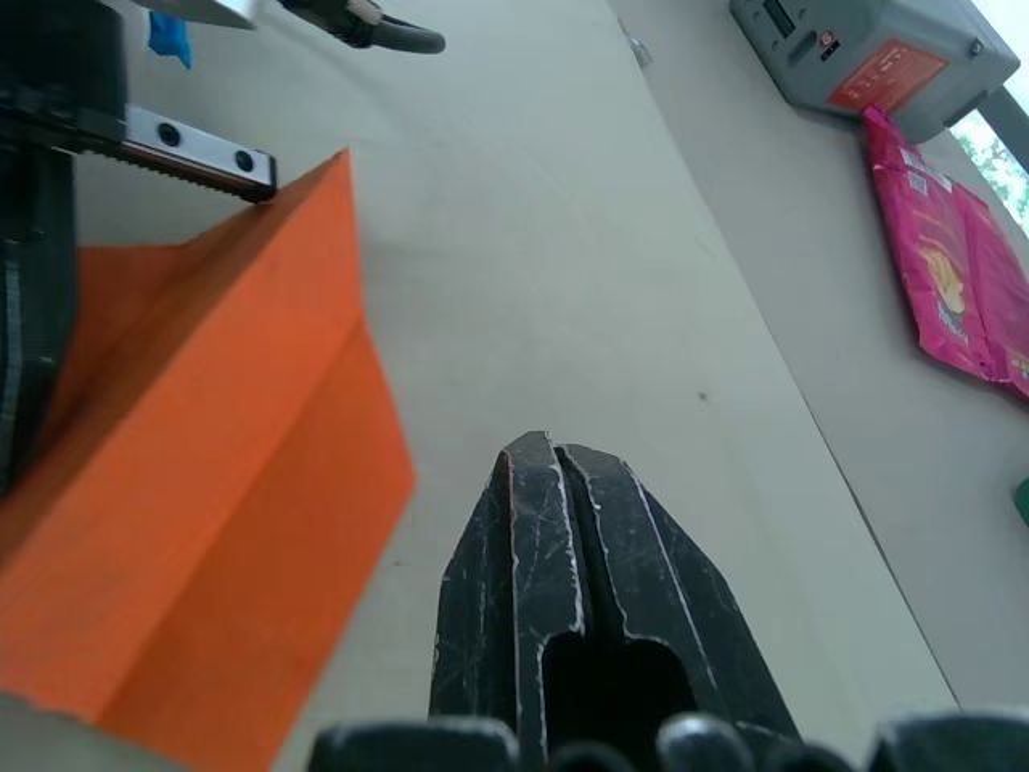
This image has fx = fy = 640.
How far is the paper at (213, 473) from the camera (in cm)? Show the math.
Actual size ≈ 13.1 cm
Endpoints: (126, 736), (316, 167)
Apparent size = √((316 − 126)² + (736 − 167)²) = 600 px
Depth = focal length × actual size ÷ apparent size = 640 × 13.1 ÷ 600 = 14.0 cm
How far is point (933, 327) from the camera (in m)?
0.371
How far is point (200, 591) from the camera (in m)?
0.135
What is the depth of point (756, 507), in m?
0.243
